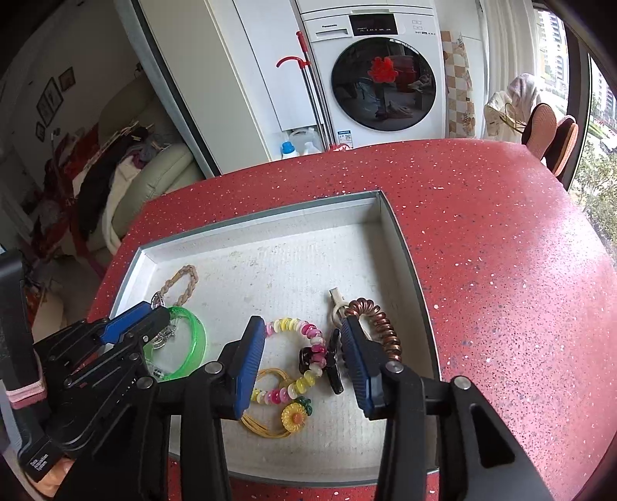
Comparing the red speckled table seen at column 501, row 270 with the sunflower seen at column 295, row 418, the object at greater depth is the red speckled table.
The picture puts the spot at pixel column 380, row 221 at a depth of 8.2 inches.
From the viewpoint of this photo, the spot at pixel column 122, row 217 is 30.0 inches away.
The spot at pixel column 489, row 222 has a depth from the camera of 7.1 inches.
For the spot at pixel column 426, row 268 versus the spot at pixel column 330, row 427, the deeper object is the spot at pixel column 426, row 268.
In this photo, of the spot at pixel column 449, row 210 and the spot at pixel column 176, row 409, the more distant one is the spot at pixel column 449, row 210.
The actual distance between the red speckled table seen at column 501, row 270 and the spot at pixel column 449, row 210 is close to 3.3 inches.
